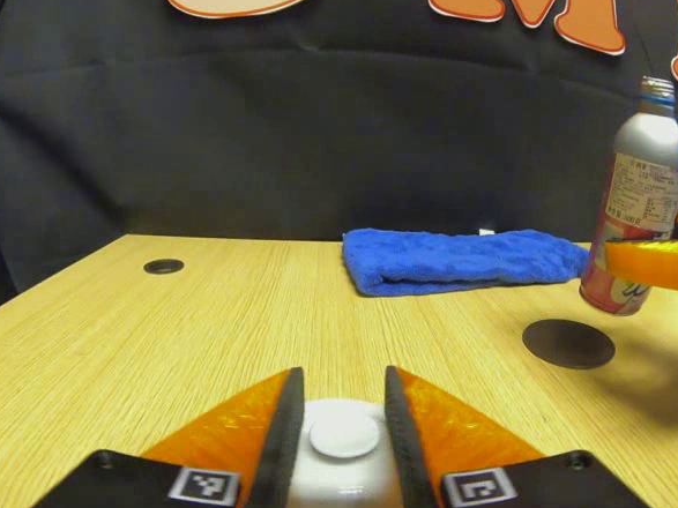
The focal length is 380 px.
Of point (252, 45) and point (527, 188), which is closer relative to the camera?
point (252, 45)

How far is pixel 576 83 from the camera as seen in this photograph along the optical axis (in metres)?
0.439

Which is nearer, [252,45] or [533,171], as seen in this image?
[252,45]

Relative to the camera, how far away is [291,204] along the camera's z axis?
22.30 inches

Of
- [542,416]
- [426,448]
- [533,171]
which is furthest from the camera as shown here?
[533,171]

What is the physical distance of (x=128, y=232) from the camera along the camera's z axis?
57.4cm

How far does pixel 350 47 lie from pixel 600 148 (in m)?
0.448

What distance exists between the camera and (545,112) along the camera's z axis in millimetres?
469

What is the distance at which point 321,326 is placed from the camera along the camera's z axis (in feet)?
1.129

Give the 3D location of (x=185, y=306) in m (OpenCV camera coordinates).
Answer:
(-0.165, 0.067, 0.371)

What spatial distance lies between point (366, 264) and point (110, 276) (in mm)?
340

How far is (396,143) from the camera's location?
512 mm

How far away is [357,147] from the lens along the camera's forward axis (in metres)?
0.517

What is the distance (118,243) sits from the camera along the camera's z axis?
1.803 ft

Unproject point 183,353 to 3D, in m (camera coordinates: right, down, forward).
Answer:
(-0.131, 0.098, 0.285)

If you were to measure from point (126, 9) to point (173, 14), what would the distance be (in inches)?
3.53

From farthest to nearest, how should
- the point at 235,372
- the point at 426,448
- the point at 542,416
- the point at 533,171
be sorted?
the point at 533,171, the point at 235,372, the point at 542,416, the point at 426,448

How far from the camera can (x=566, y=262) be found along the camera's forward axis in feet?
1.379

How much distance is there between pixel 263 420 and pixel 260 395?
19 millimetres

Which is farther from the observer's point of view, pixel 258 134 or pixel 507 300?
pixel 258 134

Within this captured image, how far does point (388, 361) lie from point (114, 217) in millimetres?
531

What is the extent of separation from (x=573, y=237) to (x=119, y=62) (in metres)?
0.840

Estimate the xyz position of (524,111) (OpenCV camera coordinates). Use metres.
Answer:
(0.285, -0.241, 0.472)
